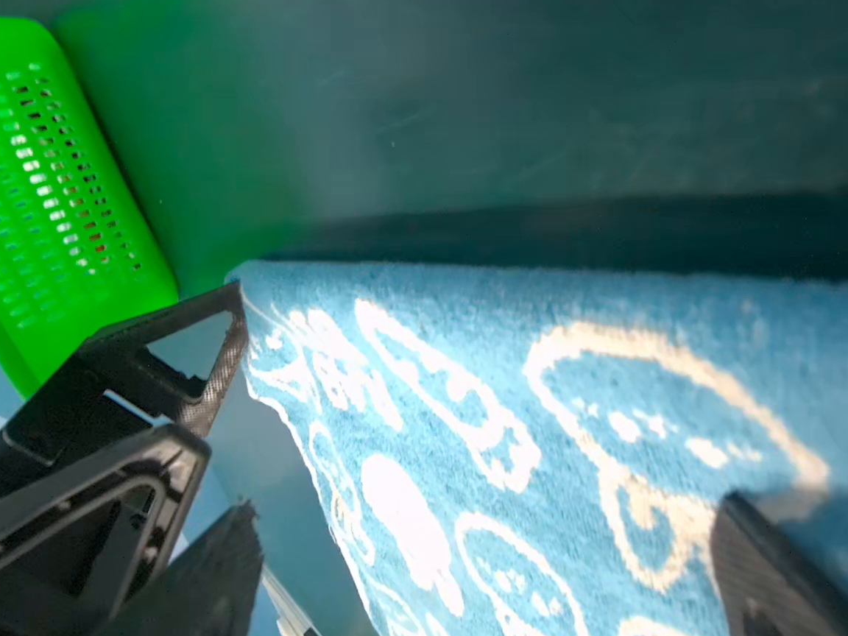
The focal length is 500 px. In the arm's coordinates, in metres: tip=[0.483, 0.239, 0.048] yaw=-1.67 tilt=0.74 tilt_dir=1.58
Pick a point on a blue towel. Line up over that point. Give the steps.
Blue towel: pixel (528, 420)
Where the gripper would land: (549, 447)
Gap right in the image ≈ -0.006 m
Gap up in the image ≈ 0.003 m
Image right, in the arm's axes = (cos(yaw), sin(yaw)) = (cos(-1.67), sin(-1.67)) = (-0.099, -0.995)
Image up, in the arm's axes = (-sin(yaw), cos(yaw)) = (0.995, -0.099)
Move = gap right × image right + gap up × image up = -0.006 × (-0.099, -0.995) + 0.003 × (0.995, -0.099) = (0.004, 0.006) m
New position = tip + move = (0.483, 0.239) + (0.004, 0.006) = (0.487, 0.245) m
Length of the move = √(0.004² + 0.006²) = 0.007 m
Lined up already (within 0.02 m)? 0.007 < 0.02, so yes
